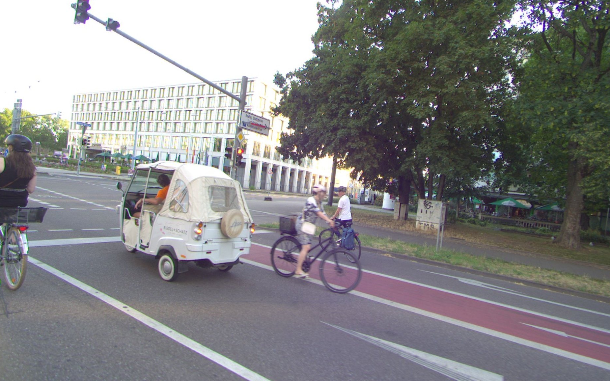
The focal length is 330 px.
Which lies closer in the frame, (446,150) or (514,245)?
(446,150)

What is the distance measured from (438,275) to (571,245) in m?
10.9

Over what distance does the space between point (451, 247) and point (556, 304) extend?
660 centimetres

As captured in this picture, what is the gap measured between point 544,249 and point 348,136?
9.65m

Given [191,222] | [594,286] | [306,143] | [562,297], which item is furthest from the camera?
[306,143]

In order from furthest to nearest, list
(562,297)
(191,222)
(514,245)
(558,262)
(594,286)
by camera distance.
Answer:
(514,245)
(558,262)
(594,286)
(562,297)
(191,222)

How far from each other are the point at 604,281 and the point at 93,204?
18.2 meters

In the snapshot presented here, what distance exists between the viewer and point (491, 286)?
771 centimetres

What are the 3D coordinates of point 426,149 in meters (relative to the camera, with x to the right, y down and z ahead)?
(4.91, -1.61, 13.25)

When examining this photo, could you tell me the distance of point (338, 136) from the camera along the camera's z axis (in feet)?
46.7

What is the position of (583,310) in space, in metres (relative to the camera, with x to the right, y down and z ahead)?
(5.59, 2.31, 6.48)

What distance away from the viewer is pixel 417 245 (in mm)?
12168

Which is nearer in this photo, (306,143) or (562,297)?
(562,297)

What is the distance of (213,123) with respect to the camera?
247 feet

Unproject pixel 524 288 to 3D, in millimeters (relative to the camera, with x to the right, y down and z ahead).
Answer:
(5386, 2318, 7942)

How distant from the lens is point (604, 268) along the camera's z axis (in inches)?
469

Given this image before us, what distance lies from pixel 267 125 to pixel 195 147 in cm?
6720

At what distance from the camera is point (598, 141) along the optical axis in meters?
8.87

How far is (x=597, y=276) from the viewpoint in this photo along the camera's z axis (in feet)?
34.3

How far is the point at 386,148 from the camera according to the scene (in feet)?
64.9

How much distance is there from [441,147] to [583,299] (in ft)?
22.5

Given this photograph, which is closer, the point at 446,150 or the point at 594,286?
the point at 594,286

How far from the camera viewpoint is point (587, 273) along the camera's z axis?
35.5 feet
